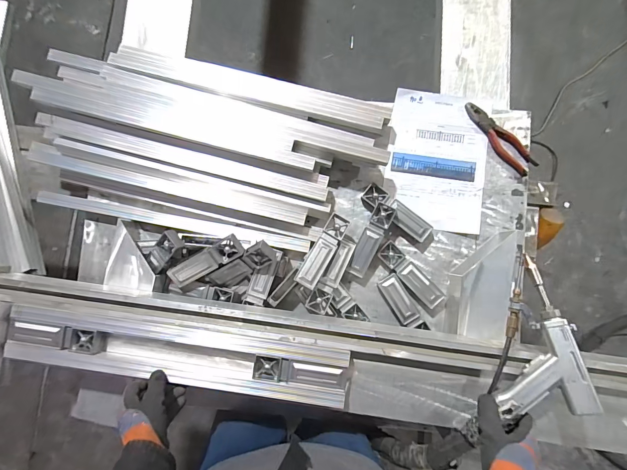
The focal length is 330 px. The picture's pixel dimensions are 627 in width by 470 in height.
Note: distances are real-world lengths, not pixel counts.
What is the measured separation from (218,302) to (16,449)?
4.546 ft

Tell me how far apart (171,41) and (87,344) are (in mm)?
640

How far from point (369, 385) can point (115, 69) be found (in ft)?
2.56

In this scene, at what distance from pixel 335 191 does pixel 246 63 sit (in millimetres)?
885

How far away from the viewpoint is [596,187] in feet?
4.25

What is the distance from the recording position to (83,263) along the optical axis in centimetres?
69.4

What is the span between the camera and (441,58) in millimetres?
716

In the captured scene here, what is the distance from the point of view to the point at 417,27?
1290mm

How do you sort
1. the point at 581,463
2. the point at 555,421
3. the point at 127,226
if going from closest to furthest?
1. the point at 555,421
2. the point at 127,226
3. the point at 581,463

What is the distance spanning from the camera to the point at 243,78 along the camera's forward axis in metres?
0.71

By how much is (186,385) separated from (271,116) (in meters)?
0.54

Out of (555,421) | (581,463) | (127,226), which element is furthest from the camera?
(581,463)

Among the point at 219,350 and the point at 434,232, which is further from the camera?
the point at 434,232

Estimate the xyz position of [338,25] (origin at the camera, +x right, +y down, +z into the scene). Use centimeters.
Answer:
(10.1, -84.3, 133.2)

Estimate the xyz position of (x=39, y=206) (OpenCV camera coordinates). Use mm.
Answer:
(-937, -96, 1132)

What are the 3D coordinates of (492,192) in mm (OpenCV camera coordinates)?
(374, -89, 690)

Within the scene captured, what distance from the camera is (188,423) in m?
1.23

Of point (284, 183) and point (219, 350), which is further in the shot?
point (284, 183)

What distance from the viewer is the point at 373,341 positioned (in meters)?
0.55

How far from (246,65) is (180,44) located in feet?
2.02

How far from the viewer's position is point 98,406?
62.1 cm

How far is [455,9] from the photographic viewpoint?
2.350 feet
